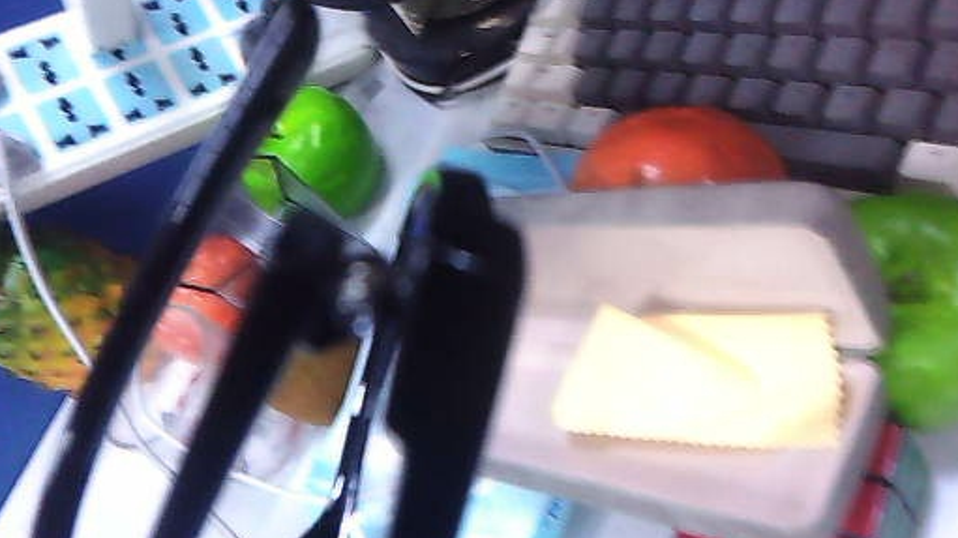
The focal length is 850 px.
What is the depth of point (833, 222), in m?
0.224
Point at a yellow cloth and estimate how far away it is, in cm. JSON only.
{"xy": [739, 381], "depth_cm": 26.9}
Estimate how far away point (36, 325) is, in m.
0.502
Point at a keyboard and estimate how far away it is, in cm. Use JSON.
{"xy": [803, 10], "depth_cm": 34.2}
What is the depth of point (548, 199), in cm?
29.3
